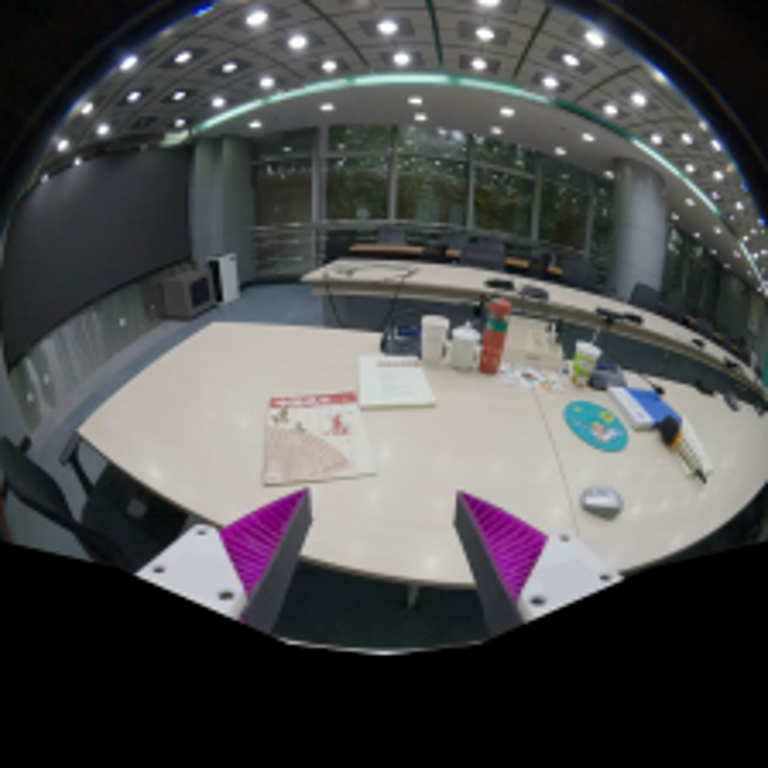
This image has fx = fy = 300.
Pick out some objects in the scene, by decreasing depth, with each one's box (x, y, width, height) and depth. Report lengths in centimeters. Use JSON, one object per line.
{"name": "black chair", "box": [377, 226, 31, 21], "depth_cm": 423.0}
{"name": "black chair", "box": [322, 230, 35, 34], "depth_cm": 420.5}
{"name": "black chair", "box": [562, 257, 35, 34], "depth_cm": 297.2}
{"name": "black chair", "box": [528, 254, 24, 27], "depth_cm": 285.9}
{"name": "black chair", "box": [459, 243, 48, 28], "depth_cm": 260.9}
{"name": "white mug", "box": [449, 322, 31, 48], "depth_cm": 83.9}
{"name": "red bottle", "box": [480, 298, 31, 76], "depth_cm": 78.7}
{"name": "white paper booklet", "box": [360, 357, 75, 51], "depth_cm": 78.5}
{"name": "green and white cup", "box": [573, 343, 27, 44], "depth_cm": 74.7}
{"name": "teal round mouse pad", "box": [562, 401, 65, 52], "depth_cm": 63.9}
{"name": "white paper booklet", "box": [264, 391, 113, 92], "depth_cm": 60.1}
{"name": "silver computer mouse", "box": [579, 487, 45, 31], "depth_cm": 40.7}

